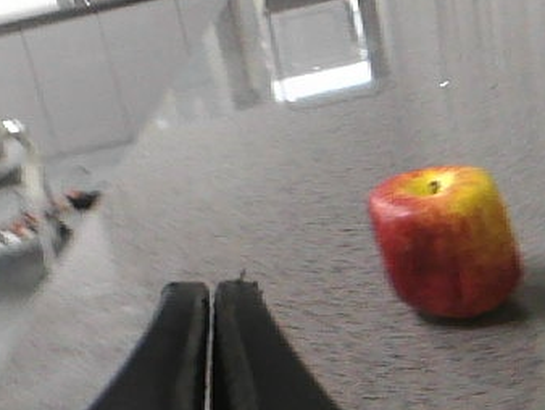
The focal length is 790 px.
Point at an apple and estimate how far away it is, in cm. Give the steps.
Position in the image: (445, 239)
Edge pixels: (424, 168), (468, 317)
Size in the image = √((468 − 424)² + (317 − 168)²) = 155 px
Real size ≈ 7.4 cm
Depth = focal length × real size ÷ size in the image = 790 × 7.4 ÷ 155 = 37.7 cm
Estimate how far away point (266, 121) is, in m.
0.845
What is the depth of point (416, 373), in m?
0.343
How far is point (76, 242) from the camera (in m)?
0.623
